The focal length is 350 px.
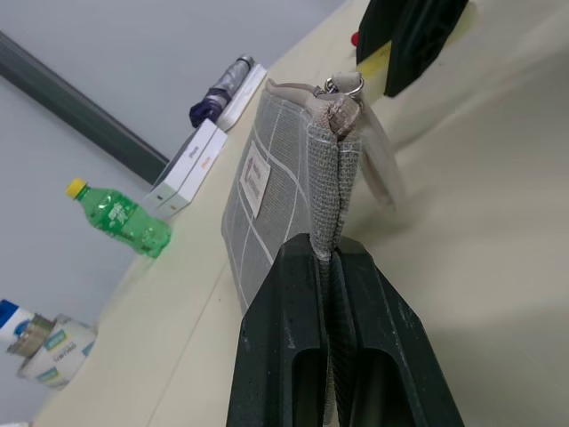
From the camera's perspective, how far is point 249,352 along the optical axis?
0.206ft

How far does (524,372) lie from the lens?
9.8cm

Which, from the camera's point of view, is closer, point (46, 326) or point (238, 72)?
point (46, 326)

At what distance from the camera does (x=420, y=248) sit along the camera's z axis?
0.512 ft

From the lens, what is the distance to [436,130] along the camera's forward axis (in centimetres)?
20.0

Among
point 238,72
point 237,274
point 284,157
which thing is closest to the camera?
point 284,157

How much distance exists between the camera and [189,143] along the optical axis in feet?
1.943

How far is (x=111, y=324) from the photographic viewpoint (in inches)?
18.92

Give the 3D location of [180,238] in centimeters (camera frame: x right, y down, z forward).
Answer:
(-14.2, 3.2, 48.2)

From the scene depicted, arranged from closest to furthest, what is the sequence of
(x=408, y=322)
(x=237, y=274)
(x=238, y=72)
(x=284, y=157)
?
(x=408, y=322) < (x=284, y=157) < (x=237, y=274) < (x=238, y=72)

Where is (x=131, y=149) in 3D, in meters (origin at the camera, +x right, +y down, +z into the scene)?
(-0.380, -0.165, 0.872)

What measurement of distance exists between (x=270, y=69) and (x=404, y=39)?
2.137 ft

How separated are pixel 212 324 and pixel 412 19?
0.237 metres

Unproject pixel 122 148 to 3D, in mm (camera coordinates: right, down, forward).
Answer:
(-400, -169, 866)

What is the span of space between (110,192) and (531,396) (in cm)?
50.4

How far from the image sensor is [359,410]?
65mm

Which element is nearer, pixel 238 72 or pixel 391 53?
pixel 391 53

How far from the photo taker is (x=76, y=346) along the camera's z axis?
18.44 inches

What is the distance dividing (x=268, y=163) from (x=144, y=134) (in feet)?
2.782

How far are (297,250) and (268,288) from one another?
0.036ft

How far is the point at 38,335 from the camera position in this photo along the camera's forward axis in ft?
1.485

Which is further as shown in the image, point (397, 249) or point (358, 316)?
point (397, 249)
